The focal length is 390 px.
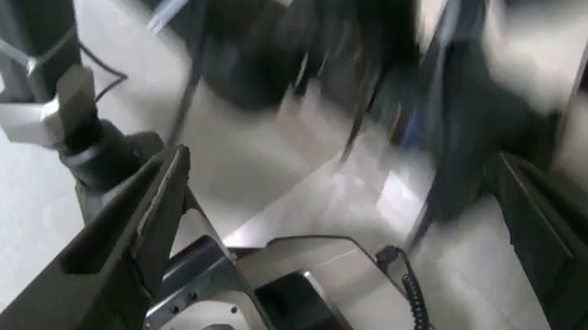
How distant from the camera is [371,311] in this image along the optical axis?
616 mm

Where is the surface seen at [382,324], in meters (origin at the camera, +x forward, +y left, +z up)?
(0.603, -0.138, -0.250)

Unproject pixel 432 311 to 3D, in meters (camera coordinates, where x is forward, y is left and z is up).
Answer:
(0.766, -0.276, -0.293)

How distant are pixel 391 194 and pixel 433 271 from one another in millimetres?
207

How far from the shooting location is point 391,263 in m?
0.678

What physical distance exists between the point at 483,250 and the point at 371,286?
308mm

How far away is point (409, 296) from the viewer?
620mm

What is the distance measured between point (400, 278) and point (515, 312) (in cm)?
25.3

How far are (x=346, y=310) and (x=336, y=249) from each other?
0.107 meters

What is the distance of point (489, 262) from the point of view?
77.8 centimetres

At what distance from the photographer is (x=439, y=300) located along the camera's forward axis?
772 millimetres

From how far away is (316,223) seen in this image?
0.978 meters

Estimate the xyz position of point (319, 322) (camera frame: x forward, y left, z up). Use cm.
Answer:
(61.8, -4.0, -25.0)

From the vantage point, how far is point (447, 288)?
0.779m

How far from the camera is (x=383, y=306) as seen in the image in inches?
24.29

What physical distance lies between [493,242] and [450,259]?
9.4cm

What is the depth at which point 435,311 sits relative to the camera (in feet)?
2.507
